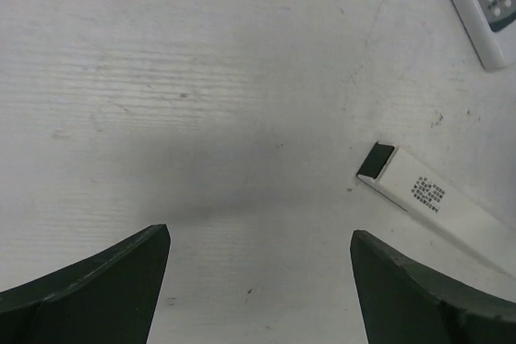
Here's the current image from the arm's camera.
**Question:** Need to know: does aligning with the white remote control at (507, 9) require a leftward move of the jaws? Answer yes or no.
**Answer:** no

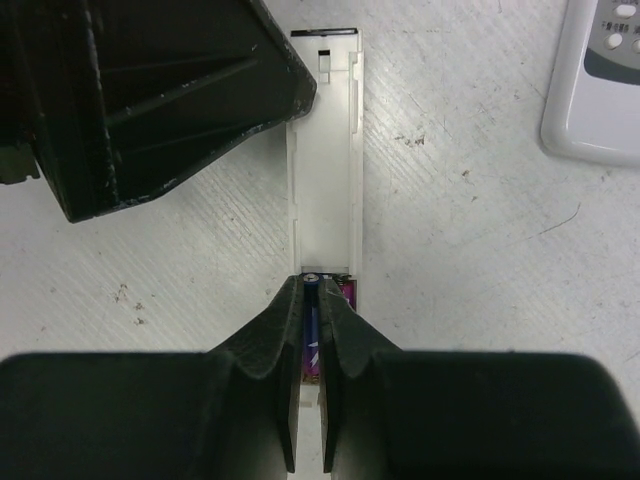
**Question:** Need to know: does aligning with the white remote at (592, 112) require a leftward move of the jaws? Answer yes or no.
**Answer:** no

